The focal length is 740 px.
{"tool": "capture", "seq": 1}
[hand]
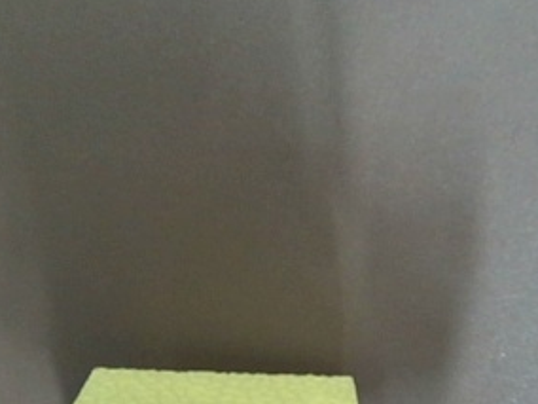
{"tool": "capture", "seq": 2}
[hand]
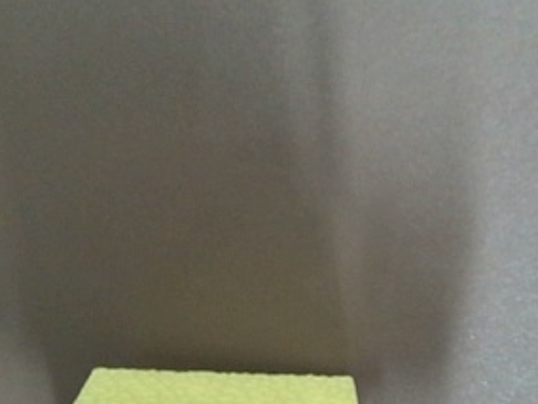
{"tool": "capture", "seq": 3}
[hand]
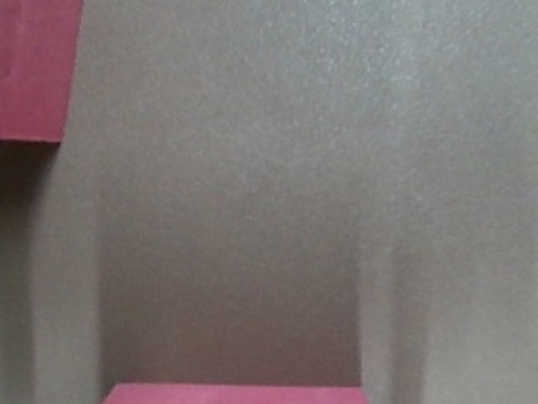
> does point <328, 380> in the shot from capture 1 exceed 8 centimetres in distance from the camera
Yes.
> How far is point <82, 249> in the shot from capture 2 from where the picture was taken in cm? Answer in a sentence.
I'd say 17.2 centimetres.
